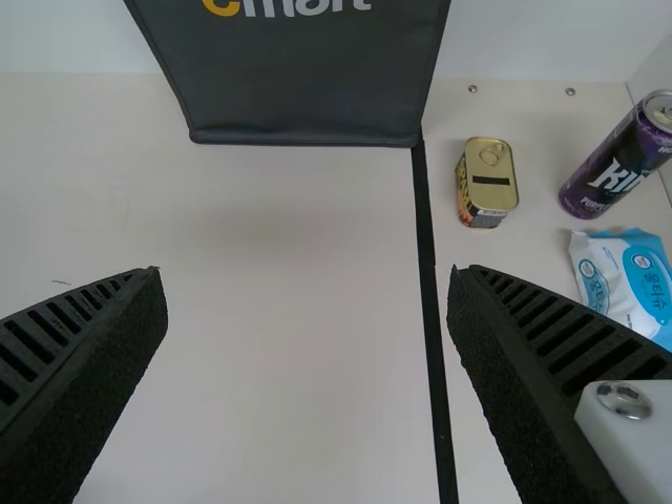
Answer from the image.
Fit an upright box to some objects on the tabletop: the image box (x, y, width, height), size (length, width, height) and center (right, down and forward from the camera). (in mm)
- gold tin can: [456, 136, 63, 92], [102, 62, 48], [173, -78, 489] mm

